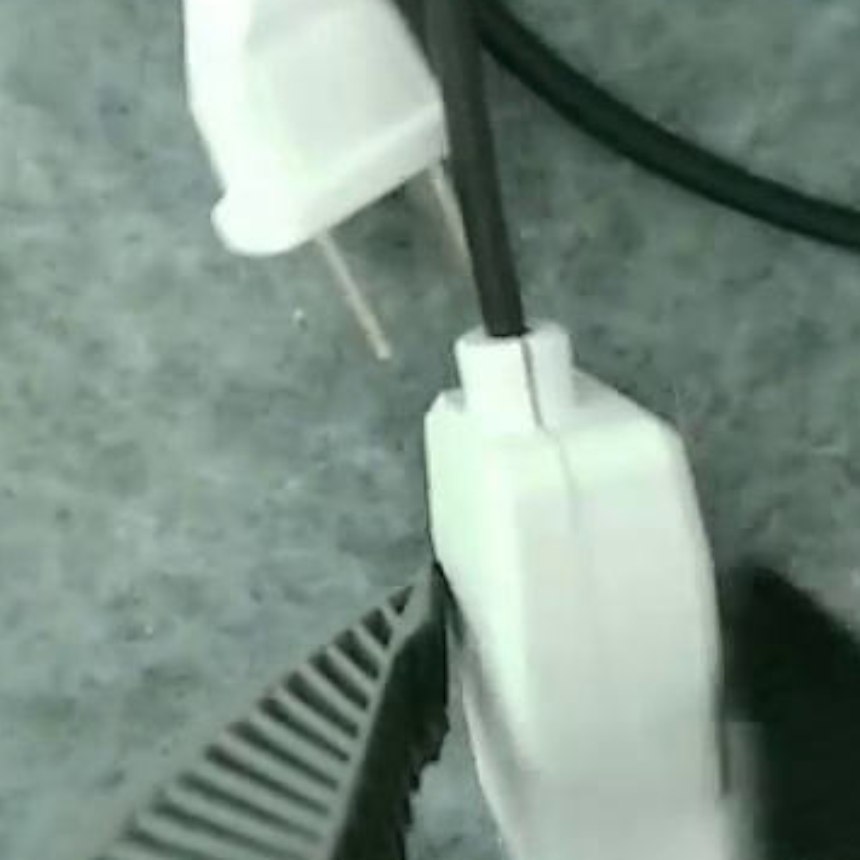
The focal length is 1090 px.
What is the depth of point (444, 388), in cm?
11.8
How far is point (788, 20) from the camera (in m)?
0.11
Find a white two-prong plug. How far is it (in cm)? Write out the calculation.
Position in the image: (313, 98)
Endpoints: (191, 108), (419, 52)
Size in the image = √((419 - 191)² + (108 - 52)²) = 235 px
Actual size ≈ 2.0 cm
Depth = focal length × actual size / size in the image = 1090 × 2.0 / 235 = 9.3 cm
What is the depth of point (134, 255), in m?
0.11
